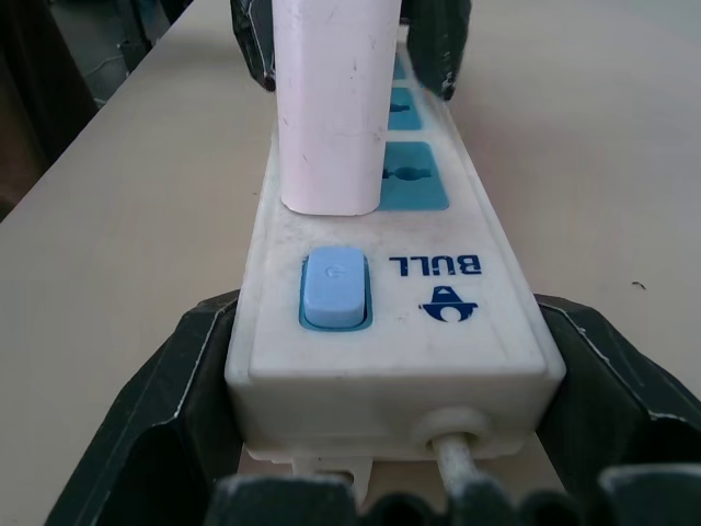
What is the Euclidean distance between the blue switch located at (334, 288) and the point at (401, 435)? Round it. Roughly 1 in
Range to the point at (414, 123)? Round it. Roughly 5 in
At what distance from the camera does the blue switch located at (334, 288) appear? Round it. Roughly 3 in
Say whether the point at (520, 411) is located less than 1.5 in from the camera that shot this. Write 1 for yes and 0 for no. 0
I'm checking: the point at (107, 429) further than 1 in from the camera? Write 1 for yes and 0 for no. 1
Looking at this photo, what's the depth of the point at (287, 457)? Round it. Roughly 3 in
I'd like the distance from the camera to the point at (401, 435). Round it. Roughly 3 in
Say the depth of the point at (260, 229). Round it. Roughly 4 in
